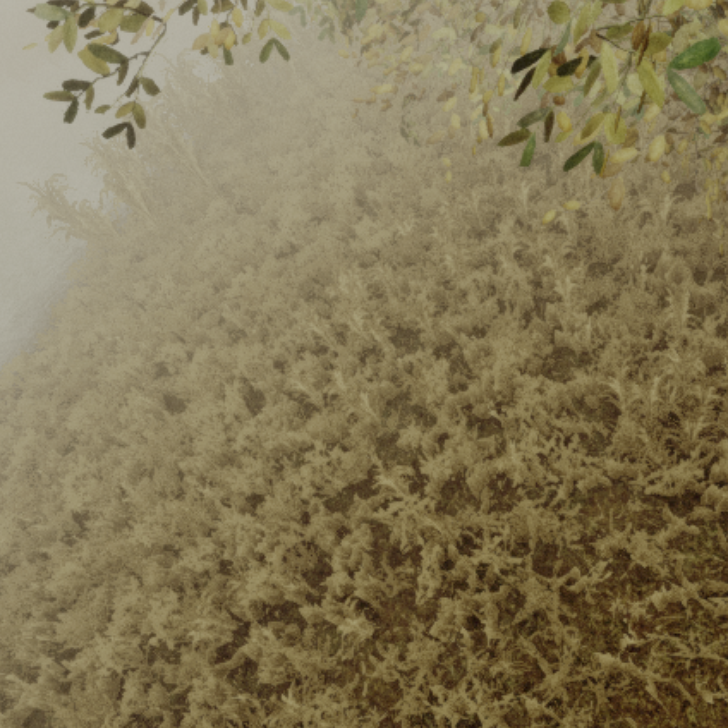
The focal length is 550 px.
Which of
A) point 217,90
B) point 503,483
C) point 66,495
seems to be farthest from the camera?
point 217,90

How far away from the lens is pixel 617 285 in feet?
21.0

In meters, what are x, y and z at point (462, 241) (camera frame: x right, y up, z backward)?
(1.29, 1.58, -7.15)

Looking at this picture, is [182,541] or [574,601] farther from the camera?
[182,541]

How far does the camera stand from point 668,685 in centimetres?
414

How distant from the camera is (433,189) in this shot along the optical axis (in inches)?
332

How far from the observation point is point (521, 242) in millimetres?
7442

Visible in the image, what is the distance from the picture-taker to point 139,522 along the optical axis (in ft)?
23.7

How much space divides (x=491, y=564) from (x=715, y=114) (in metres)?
3.84

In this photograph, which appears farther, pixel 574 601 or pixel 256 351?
pixel 256 351

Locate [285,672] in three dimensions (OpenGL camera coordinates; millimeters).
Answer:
(-782, -3117, -5477)

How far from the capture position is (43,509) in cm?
820

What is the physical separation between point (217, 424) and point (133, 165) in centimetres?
861

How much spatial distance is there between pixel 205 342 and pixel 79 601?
423 cm

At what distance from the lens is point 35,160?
69.8 feet

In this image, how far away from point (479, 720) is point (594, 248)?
5.42 metres

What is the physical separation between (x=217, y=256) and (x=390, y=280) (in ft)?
12.1

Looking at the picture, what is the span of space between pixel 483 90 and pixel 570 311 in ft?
8.24

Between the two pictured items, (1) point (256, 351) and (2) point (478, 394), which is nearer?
(2) point (478, 394)

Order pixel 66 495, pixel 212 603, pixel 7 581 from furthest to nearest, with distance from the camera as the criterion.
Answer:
pixel 66 495 → pixel 7 581 → pixel 212 603

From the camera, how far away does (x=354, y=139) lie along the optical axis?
10.5m

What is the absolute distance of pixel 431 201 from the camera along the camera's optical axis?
819 centimetres
